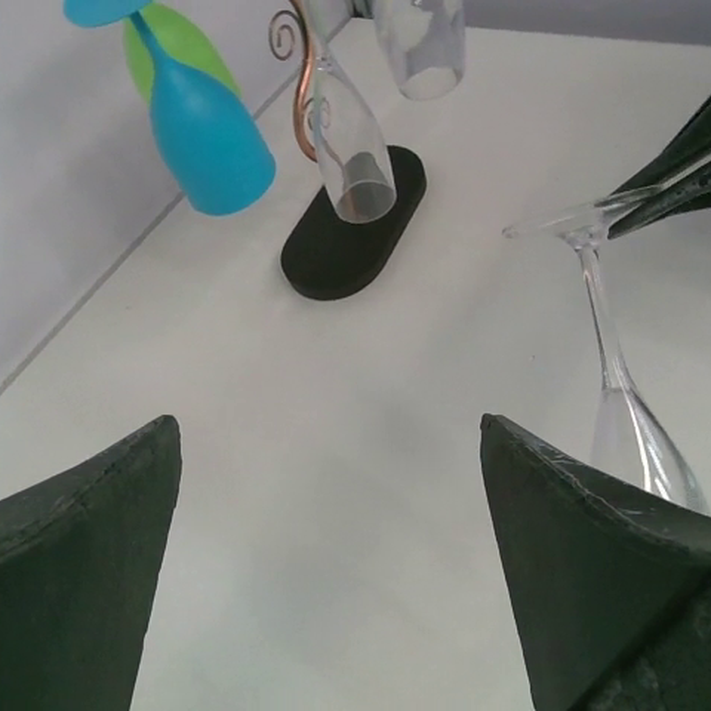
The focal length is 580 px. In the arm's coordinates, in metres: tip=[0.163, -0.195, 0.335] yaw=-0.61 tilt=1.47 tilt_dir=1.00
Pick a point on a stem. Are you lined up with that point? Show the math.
Stem: at (611, 354)
Where the gripper would land if lowered vertically: (472, 623)
Offset right in the image ≈ 0.099 m
Offset up in the image ≈ 0.085 m
Image right, in the arm's axes = (cos(yaw), sin(yaw)) = (cos(-0.61), sin(-0.61)) = (0.820, -0.573)
Image up, in the arm's axes = (-sin(yaw), cos(yaw)) = (0.573, 0.820)
Move = offset right × image right + offset up × image up = 0.099 × (0.820, -0.573) + 0.085 × (0.573, 0.820) = (0.130, 0.013) m
Target = tip + move = (0.163, -0.195) + (0.130, 0.013) = (0.293, -0.182) m
Distance to move = √(0.130² + 0.013²) = 0.131 m
Lined up (within 0.02 m)? 0.131 ≥ 0.02, so no
